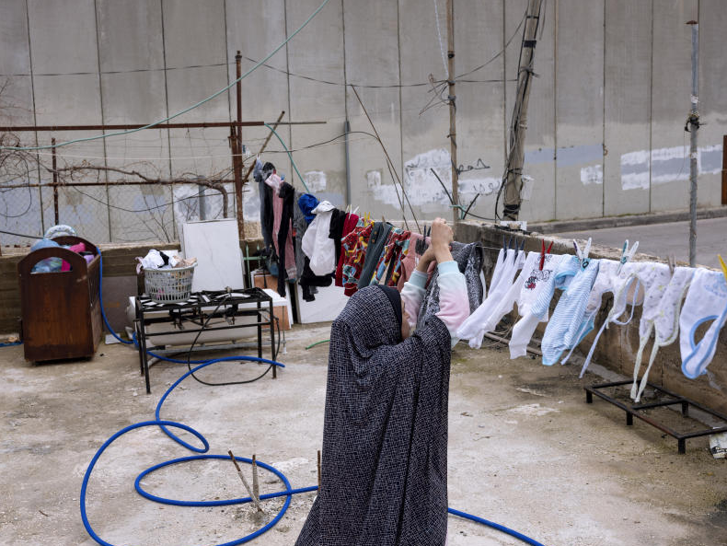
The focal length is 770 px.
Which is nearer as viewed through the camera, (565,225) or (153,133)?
(153,133)

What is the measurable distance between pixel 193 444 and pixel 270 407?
1.00m

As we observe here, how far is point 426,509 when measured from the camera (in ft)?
8.95

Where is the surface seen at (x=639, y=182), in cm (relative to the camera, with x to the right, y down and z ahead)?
(691, -226, 1924)

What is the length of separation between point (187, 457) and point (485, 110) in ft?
44.2

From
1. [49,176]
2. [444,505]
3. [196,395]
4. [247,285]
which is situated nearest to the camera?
[444,505]

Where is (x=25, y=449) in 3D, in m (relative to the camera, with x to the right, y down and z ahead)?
(-2.63, 1.37, 6.01)

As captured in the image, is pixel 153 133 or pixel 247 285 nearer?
pixel 247 285

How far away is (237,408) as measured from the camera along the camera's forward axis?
691 centimetres

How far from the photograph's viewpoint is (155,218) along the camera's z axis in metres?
15.3

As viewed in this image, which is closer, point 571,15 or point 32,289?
point 32,289

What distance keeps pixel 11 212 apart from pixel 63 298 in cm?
725

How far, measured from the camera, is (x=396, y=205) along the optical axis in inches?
681

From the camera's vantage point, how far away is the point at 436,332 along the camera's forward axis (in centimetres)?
266

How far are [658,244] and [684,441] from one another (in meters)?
10.1

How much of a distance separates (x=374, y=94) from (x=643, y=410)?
1154 centimetres

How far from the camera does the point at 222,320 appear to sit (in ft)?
29.3

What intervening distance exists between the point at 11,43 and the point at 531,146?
37.1ft

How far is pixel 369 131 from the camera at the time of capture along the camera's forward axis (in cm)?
1654

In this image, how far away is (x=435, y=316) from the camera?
269 centimetres

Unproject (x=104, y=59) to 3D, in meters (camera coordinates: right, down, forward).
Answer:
(-5.03, -4.15, 14.94)

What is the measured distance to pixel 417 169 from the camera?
674 inches

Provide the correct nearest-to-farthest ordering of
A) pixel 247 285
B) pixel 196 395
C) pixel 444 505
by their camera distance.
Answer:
pixel 444 505 → pixel 196 395 → pixel 247 285
